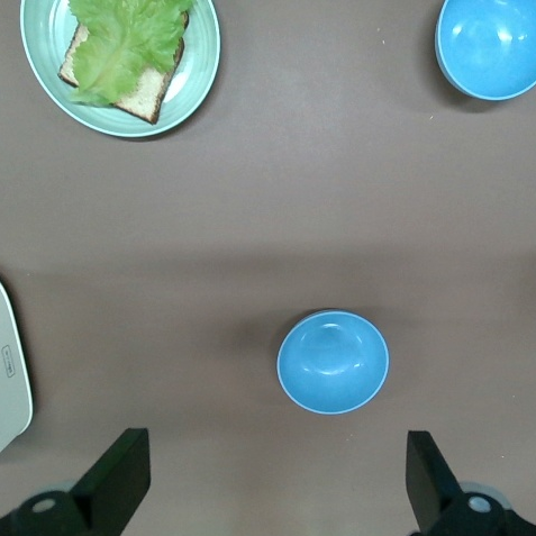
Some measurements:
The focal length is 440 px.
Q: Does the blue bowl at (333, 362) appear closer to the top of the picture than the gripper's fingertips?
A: yes
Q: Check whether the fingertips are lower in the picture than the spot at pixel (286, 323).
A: yes
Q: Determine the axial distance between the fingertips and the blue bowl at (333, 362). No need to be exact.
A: 40 centimetres
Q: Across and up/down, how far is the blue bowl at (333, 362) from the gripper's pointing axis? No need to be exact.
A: right 4 centimetres, down 9 centimetres
